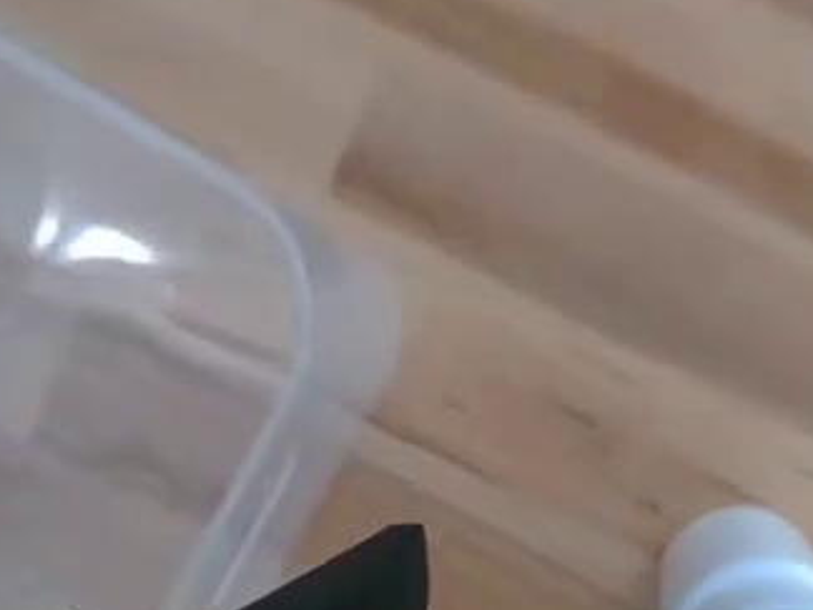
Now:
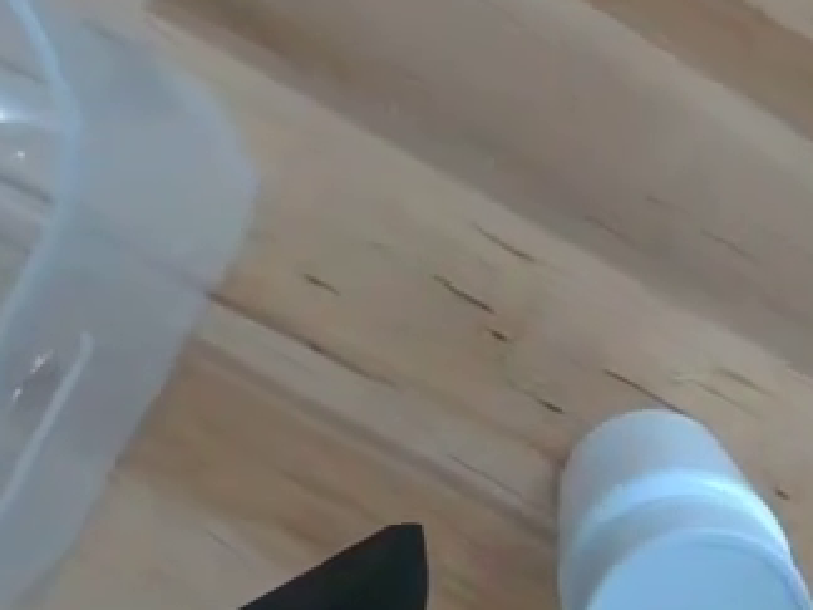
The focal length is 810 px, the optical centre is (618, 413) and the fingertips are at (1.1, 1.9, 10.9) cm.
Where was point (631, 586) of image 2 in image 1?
out of view
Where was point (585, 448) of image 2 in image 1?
[681, 541]
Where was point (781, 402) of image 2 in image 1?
out of view
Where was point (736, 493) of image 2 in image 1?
out of view
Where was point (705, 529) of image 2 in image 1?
[789, 605]
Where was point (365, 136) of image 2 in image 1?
[493, 285]
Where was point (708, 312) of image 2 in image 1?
[788, 420]
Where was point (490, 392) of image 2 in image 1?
[598, 495]
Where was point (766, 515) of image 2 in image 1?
out of view
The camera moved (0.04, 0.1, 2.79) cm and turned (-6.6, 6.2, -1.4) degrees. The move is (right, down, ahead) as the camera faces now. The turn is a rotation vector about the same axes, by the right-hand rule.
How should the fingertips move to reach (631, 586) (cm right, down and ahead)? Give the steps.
Match in image 1: out of view, so can't triangulate
Depth by eye ≈ 11.5 cm
Right of the camera = (x - centre x) · depth / focal length = (631 - 618) · 11.5 / 810 = 0.2 cm
Down from the camera = (y - centre y) · depth / focal length = (586 - 413) · 11.5 / 810 = 2.5 cm
From the fingertips = (right, down, depth) - fingertips = (0.2, 2.5, 11.5) - (1.1, 1.9, 10.9) = (-0.9, 0.6, 0.6) cm
Between the fingers? yes
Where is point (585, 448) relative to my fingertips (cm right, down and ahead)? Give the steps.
Match in image 1: (681, 541)
Lens distortion: small
Without the rotation = (681, 541) rotated by (6.6, -6.2, 1.4) degrees = (591, 447)
Parallax in x = 591 - 585 = 6 px, too small to triangulate
Depth by eye ≈ 17.6 cm
Right of the camera = (x - centre x) · depth / focal length = (585 - 618) · 17.6 / 810 = -0.7 cm
Down from the camera = (y - centre y) · depth / focal length = (448 - 413) · 17.6 / 810 = 0.8 cm
From the fingertips = (right, down, depth) - fingertips = (-0.7, 0.8, 17.6) - (1.1, 1.9, 10.9) = (-1.8, -1.1, 6.7) cm
Between the fingers? no
